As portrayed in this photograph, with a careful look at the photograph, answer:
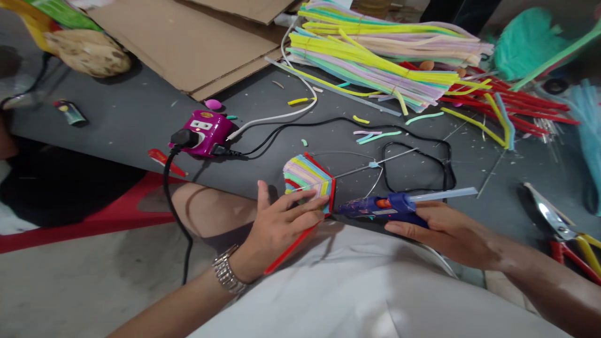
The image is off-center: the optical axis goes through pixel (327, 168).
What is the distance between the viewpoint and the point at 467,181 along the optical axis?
262mm

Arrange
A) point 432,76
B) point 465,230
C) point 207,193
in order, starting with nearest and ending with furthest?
point 465,230 < point 432,76 < point 207,193

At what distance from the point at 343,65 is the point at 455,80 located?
18.5 cm

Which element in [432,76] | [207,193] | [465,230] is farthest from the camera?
[207,193]

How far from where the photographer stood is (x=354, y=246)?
0.219 meters

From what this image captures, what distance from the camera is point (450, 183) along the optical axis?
0.857ft

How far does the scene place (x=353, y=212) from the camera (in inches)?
7.76

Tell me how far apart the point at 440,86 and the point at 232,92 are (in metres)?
0.377

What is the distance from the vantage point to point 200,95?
0.282 m

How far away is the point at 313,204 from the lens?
0.748ft

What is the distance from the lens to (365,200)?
0.606 feet

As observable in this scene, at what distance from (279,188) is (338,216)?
0.385 ft

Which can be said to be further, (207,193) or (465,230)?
(207,193)

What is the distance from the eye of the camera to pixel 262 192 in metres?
0.234

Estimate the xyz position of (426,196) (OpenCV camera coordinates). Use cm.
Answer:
(9.7, 3.7, 15.0)

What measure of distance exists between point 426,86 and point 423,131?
93mm

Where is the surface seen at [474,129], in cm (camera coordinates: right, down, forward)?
(27.4, -9.4, 28.5)

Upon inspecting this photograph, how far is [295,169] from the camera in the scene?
0.853 ft

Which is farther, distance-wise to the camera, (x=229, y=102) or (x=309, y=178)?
(x=229, y=102)

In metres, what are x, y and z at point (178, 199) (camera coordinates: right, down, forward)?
(-0.265, 0.074, 0.272)

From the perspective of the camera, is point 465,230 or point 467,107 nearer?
point 465,230

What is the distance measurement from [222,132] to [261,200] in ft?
0.574

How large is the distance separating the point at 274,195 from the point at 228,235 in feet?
0.546
